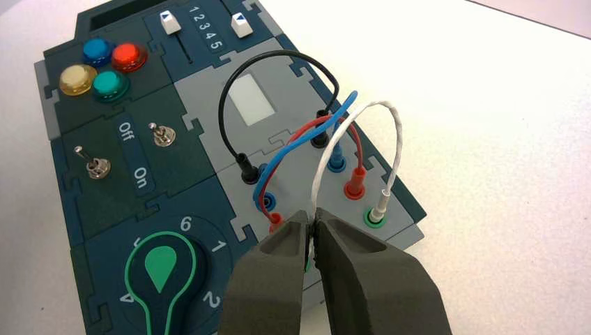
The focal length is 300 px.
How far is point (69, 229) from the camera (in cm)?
20.4
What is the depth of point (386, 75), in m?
0.350
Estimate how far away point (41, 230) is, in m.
0.297
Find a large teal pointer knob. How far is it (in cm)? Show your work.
Location: (161, 268)
Edges: (125, 283), (196, 283)
Apparent span = 196 - 125 = 71 px
Physical span: about 3.9 cm
Depth = focal length * physical span / apparent span = 300 * 3.9 / 71 = 16.5 cm
